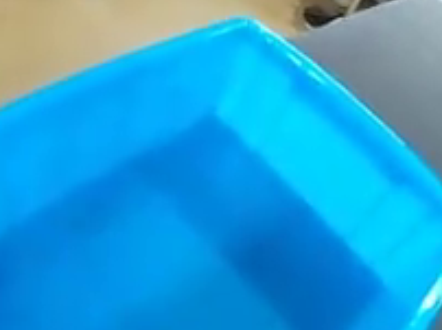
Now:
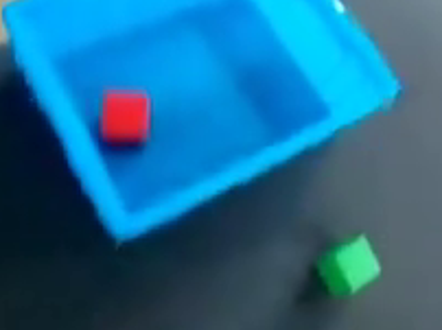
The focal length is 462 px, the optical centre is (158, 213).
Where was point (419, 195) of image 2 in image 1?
out of view
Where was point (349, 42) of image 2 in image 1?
[394, 165]
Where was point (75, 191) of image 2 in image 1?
out of view
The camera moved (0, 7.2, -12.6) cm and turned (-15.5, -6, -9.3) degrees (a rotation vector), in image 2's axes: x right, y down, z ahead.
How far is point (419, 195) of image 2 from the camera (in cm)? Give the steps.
Same point in image 1: out of view, so can't triangulate
Estimated depth ~ 35.2 cm
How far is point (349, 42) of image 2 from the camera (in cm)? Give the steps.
Same point in image 1: (394, 165)
Lens distortion: too large to triangulate
Estimated depth ~ 30.4 cm
